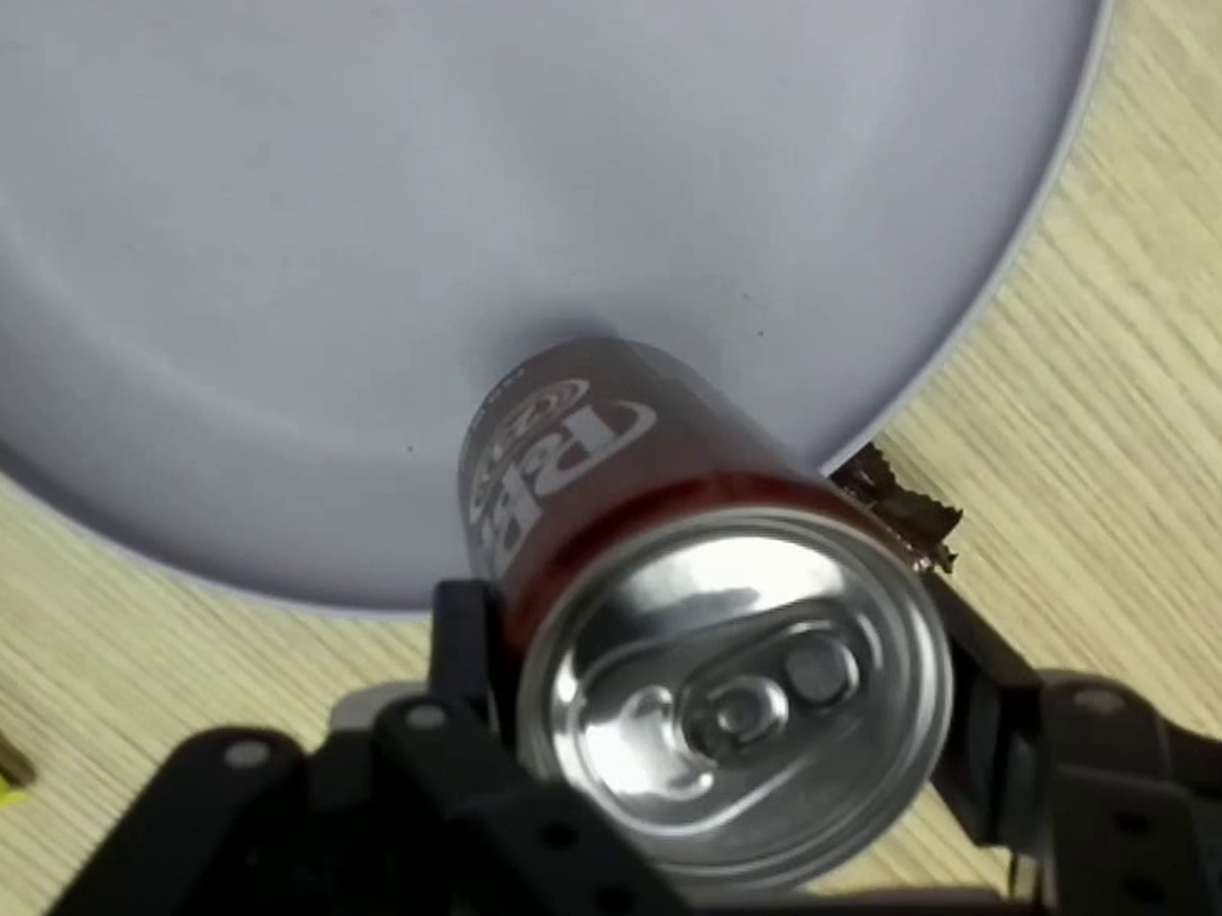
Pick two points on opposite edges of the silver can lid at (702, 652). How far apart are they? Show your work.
True size ≈ 5.0 cm
Endpoints: (592, 566), (904, 811)
Apparent size = √((904 - 592)² + (811 - 566)²) = 397 px
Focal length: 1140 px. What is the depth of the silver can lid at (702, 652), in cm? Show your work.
Distance = focal length × true size / apparent size = 1140 × 5.0 / 397 = 14.4 cm
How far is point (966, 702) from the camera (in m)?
0.141
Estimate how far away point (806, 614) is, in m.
0.142
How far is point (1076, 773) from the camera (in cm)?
10.6
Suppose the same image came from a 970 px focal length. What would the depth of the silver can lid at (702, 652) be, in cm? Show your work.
Distance = focal length × true size / apparent size = 970 × 5.0 / 397 = 12.2 cm
